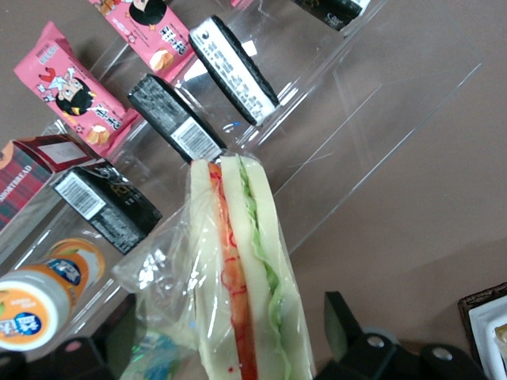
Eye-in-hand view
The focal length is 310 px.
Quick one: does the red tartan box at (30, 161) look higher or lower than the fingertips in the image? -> higher
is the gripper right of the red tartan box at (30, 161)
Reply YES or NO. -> YES
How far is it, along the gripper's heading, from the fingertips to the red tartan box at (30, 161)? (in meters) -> approx. 0.096 meters
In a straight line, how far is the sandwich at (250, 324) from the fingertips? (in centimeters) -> approx. 1.5 centimeters
